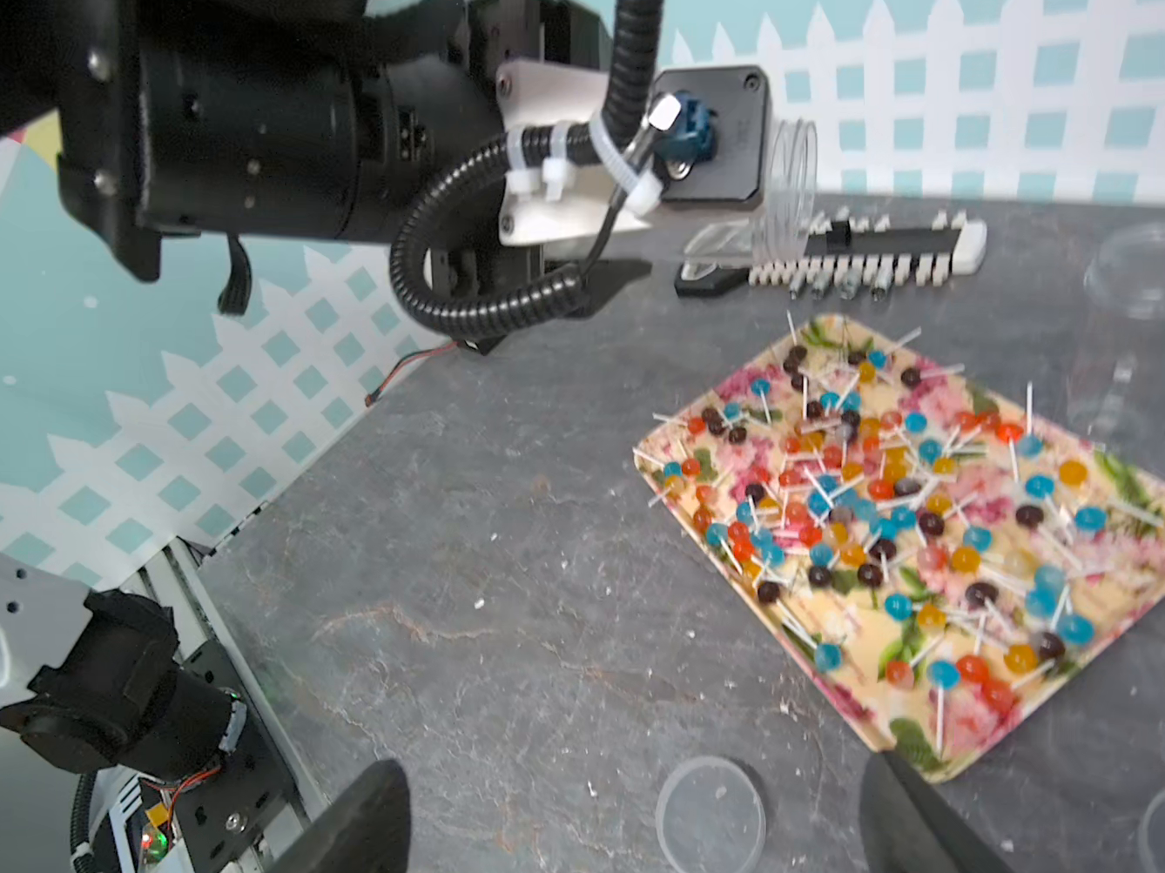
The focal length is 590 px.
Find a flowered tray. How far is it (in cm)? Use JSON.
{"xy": [946, 547], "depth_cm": 34.8}
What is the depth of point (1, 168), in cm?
49.6
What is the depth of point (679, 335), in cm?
58.3
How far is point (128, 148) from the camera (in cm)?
13.7
